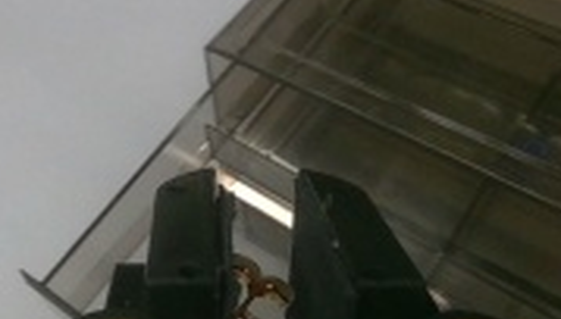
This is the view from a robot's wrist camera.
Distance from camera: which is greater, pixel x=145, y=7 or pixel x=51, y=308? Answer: pixel x=145, y=7
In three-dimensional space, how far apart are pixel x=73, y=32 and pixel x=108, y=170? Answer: About 90 mm apart.
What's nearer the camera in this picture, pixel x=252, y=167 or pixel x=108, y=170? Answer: Pretty sure it's pixel x=252, y=167.
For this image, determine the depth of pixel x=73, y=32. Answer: Pixel x=73, y=32 sits about 339 mm away.
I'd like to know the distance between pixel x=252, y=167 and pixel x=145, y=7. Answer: Around 179 mm.
